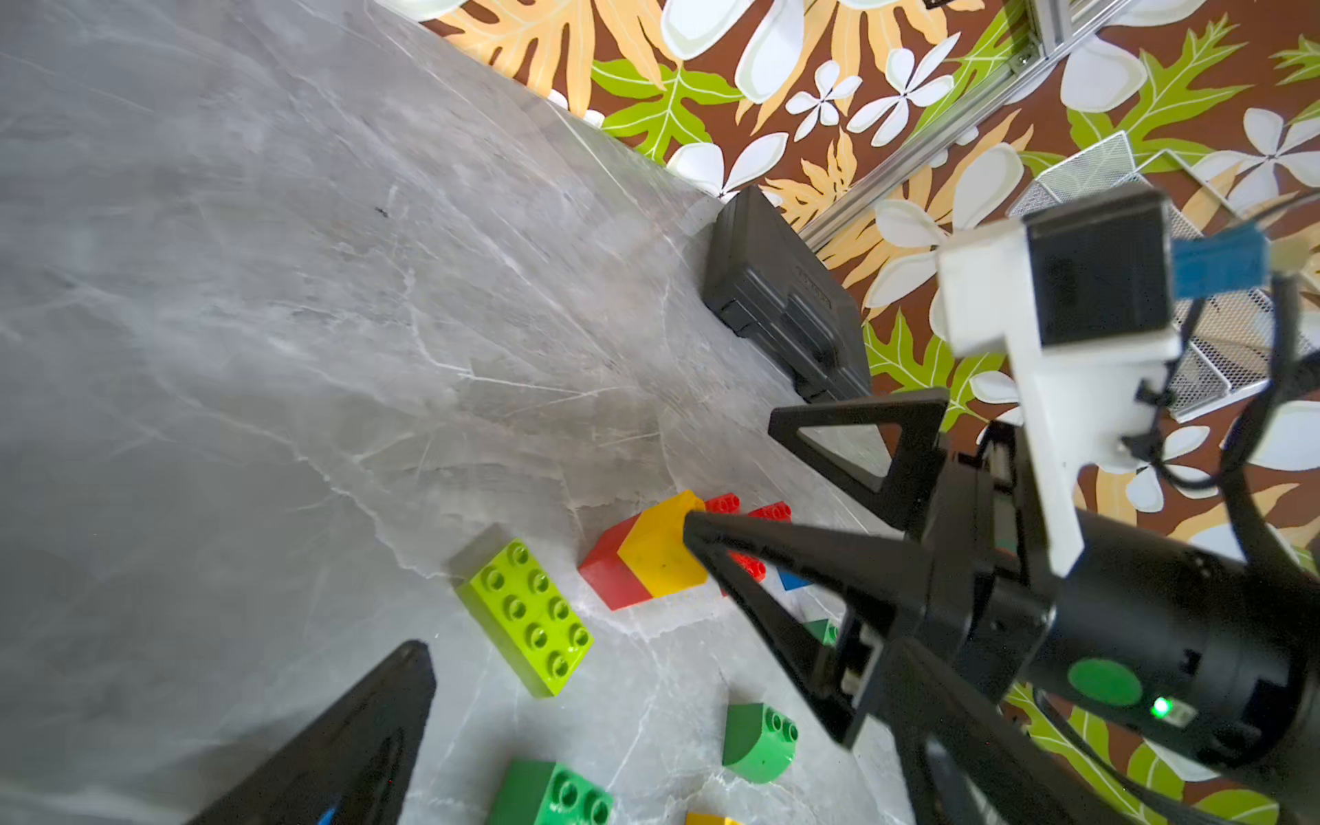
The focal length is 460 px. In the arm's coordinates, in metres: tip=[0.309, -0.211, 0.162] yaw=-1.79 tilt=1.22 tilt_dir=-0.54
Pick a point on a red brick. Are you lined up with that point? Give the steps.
Red brick: at (607, 570)
Spot straight below the gripper: (412, 720)
Offset right in the image ≈ 0.075 m
Offset up in the image ≈ 0.067 m
Image right, in the arm's axes = (cos(yaw), sin(yaw)) = (cos(-1.79), sin(-1.79)) = (-0.217, -0.976)
Image up, in the arm's axes = (-sin(yaw), cos(yaw)) = (0.976, -0.217)
Move = offset right × image right + offset up × image up = 0.075 × (-0.217, -0.976) + 0.067 × (0.976, -0.217) = (0.049, -0.088) m
Goal = tip + move = (0.309, -0.211) + (0.049, -0.088) = (0.358, -0.299) m
Distance to move = √(0.049² + (-0.088)²) = 0.101 m
Lined up (within 0.02 m)? 0.101 ≥ 0.02, so no
